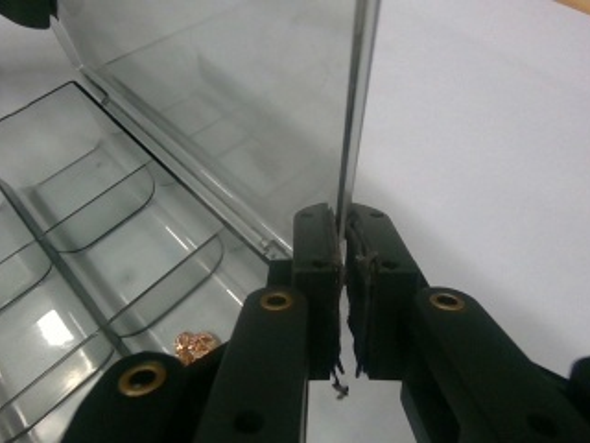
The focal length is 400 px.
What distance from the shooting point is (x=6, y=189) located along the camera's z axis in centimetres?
21.8

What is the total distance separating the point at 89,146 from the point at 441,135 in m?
0.211

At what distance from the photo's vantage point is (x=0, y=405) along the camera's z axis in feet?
0.539

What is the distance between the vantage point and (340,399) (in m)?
0.161

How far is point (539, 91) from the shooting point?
253 millimetres

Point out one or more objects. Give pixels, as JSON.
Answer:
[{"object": "pane", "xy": [231, 102]}]

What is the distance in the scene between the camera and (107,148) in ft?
0.790

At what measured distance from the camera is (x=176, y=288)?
0.189 m

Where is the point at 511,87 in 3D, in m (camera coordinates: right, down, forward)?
(0.139, -0.086, 0.255)

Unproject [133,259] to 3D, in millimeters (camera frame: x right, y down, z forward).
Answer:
(-80, 19, 198)

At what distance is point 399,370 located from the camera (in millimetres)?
79

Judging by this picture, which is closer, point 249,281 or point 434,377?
point 434,377

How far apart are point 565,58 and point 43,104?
0.353m

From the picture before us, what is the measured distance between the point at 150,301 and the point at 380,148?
0.148 meters

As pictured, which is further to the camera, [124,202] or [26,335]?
[124,202]

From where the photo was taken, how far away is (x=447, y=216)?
0.672 feet

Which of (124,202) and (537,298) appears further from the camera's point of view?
(124,202)
